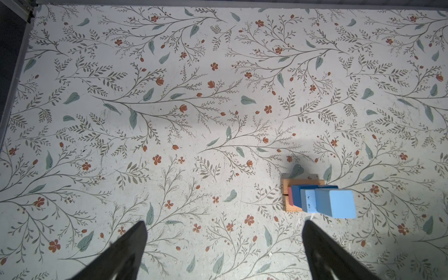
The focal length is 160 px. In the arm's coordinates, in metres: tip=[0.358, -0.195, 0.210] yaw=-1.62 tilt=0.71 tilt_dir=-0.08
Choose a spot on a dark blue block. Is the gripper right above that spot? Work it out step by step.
Dark blue block: pixel (296, 196)
Spot straight below the gripper: (220, 197)
Gap right in the picture: about 0.120 m
Gap up in the picture: about 0.004 m
Picture right, in the arm's axes = (cos(yaw), sin(yaw)) = (cos(-1.62), sin(-1.62)) = (-0.049, -0.999)
Picture up, in the arm's axes = (-sin(yaw), cos(yaw)) = (0.999, -0.049)
Move = gap right * picture right + gap up * picture up = 0.120 * (-0.049, -0.999) + 0.004 * (0.999, -0.049) = (-0.002, -0.120) m
Goal = tip + move = (0.358, -0.195) + (-0.002, -0.120) = (0.356, -0.315) m
Distance to move = sqrt((-0.002)^2 + (-0.120)^2) = 0.120 m
Lined up (within 0.02 m)? 0.120 >= 0.02, so no
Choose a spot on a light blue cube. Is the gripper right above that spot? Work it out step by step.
Light blue cube: pixel (335, 203)
Spot straight below the gripper: (220, 197)
Gap right in the picture: about 0.138 m
Gap up in the picture: about 0.001 m
Picture right, in the arm's axes = (cos(yaw), sin(yaw)) = (cos(-1.62), sin(-1.62)) = (-0.049, -0.999)
Picture up, in the arm's axes = (-sin(yaw), cos(yaw)) = (0.999, -0.049)
Move = gap right * picture right + gap up * picture up = 0.138 * (-0.049, -0.999) + 0.001 * (0.999, -0.049) = (-0.006, -0.138) m
Goal = tip + move = (0.358, -0.195) + (-0.006, -0.138) = (0.352, -0.333) m
Distance to move = sqrt((-0.006)^2 + (-0.138)^2) = 0.138 m
Lined up (within 0.02 m)? 0.138 >= 0.02, so no
